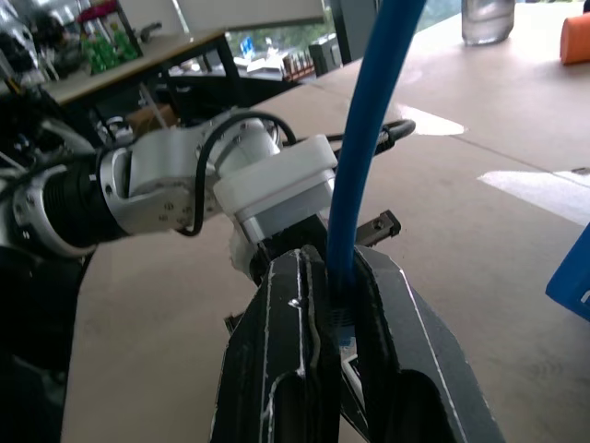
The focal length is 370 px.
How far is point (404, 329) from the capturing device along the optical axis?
0.063 meters

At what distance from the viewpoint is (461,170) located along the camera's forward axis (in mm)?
327

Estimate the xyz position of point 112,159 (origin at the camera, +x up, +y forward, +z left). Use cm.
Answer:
(4.0, 23.5, 11.6)

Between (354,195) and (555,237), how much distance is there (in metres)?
0.239

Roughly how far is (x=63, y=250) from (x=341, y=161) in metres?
0.255

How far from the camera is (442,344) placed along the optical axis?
62mm

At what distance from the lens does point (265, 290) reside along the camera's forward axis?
72 mm

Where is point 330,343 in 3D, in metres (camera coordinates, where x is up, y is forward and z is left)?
(-0.021, 0.063, -0.007)

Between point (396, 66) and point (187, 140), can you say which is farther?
point (187, 140)

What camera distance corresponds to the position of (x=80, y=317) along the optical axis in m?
0.311

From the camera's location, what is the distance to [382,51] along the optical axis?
59mm

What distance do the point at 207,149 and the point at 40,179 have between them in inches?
5.10

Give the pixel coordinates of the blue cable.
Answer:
(369,138)

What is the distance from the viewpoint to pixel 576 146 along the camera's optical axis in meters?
0.307

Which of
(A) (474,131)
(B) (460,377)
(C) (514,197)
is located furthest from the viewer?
(A) (474,131)

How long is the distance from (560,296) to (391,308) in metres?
0.172

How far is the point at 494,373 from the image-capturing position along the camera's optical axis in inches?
7.32

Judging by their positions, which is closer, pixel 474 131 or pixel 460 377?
pixel 460 377
